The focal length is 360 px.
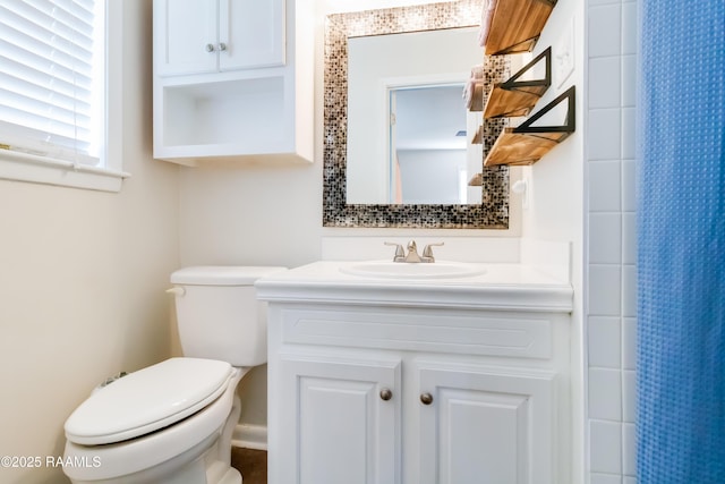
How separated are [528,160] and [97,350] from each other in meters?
1.62

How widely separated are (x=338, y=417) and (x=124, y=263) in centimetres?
102

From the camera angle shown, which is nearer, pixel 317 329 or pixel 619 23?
pixel 619 23

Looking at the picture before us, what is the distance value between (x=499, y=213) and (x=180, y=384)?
1245 mm

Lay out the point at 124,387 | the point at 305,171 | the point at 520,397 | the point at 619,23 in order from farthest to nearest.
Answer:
the point at 305,171, the point at 124,387, the point at 520,397, the point at 619,23

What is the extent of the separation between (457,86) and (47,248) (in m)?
1.51

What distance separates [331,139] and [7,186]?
3.41ft

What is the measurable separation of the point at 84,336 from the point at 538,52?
5.71ft

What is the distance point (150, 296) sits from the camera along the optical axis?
1.53 meters

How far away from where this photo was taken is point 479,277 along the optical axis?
42.8 inches

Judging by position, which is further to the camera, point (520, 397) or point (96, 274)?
point (96, 274)

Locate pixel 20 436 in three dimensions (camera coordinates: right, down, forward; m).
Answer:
(-0.97, 0.55, 1.03)

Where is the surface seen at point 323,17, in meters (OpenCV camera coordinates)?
(-0.16, -0.95, 1.53)

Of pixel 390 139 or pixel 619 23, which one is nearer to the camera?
pixel 619 23

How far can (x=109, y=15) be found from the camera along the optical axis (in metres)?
1.32

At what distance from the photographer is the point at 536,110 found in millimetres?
1102

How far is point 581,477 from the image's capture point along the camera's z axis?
78 cm

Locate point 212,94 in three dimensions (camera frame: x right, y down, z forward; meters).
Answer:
(-0.66, -0.64, 1.58)

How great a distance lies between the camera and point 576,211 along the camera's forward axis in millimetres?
799

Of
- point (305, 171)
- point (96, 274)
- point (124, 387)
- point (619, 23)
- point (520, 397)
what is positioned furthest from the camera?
point (305, 171)

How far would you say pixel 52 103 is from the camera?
45.3 inches

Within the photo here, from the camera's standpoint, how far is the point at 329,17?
1.51 m

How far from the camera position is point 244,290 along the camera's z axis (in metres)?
1.36
